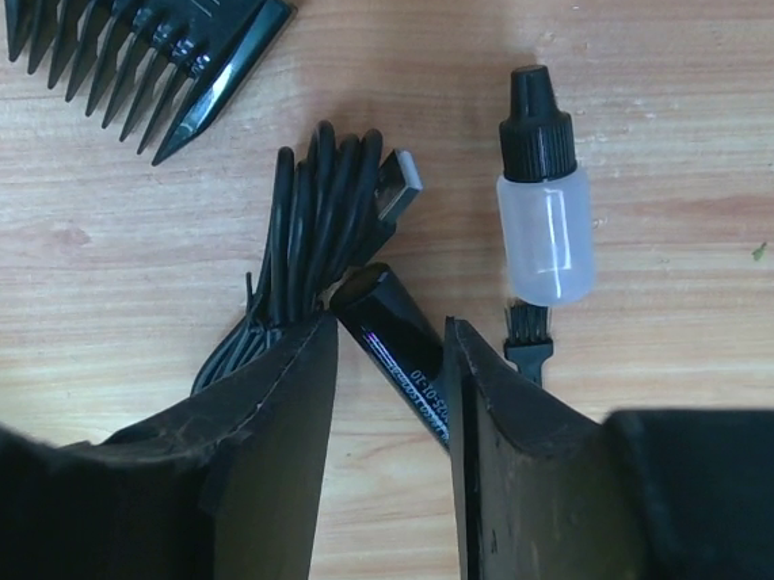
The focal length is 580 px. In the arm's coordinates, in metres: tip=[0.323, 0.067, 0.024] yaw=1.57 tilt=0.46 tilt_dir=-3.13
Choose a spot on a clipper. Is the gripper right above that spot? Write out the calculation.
Clipper: pixel (148, 8)
Where the gripper would land: (388, 326)
Error right in the picture ≈ -0.048 m
Error up in the picture ≈ 0.075 m
Picture right, in the arm's axes = (cos(yaw), sin(yaw)) = (cos(1.57), sin(1.57)) = (0.001, 1.000)
Picture up, in the arm's axes = (-sin(yaw), cos(yaw)) = (-1.000, 0.001)
Move = error right · picture right + error up · picture up = -0.048 · (0.001, 1.000) + 0.075 · (-1.000, 0.001) = (-0.075, -0.048) m
New position = tip + move = (0.323, 0.067) + (-0.075, -0.048) = (0.248, 0.019) m
Length of the move = √((-0.075)² + (-0.048)²) = 0.089 m
Lined up (within 0.02 m)? 0.089 ≥ 0.02, so no
